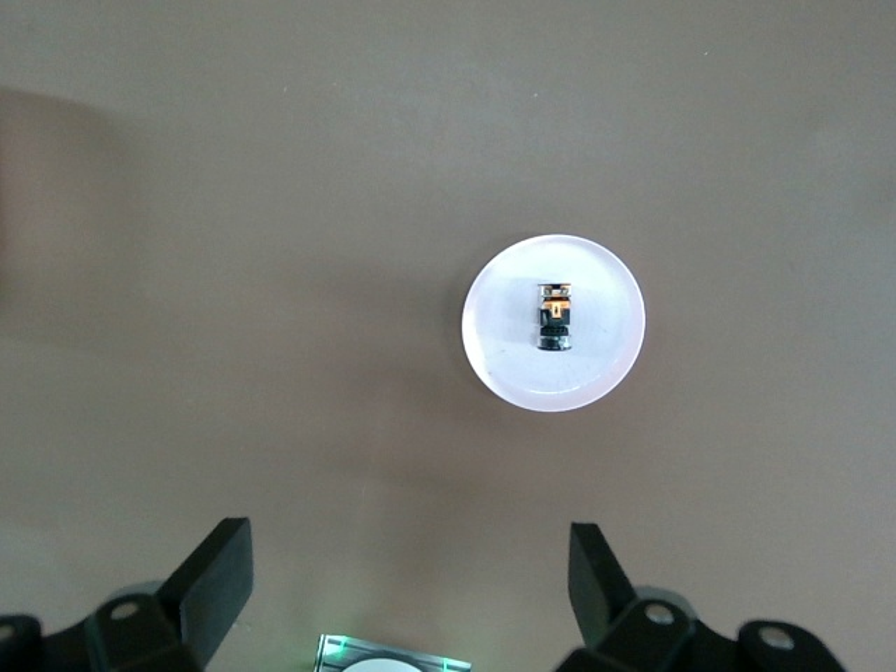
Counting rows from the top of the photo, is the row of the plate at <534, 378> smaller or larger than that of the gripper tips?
smaller
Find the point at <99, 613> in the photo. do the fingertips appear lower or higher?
higher
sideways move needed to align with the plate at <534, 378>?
10.3 cm right
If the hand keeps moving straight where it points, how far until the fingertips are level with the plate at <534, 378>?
41.7 cm
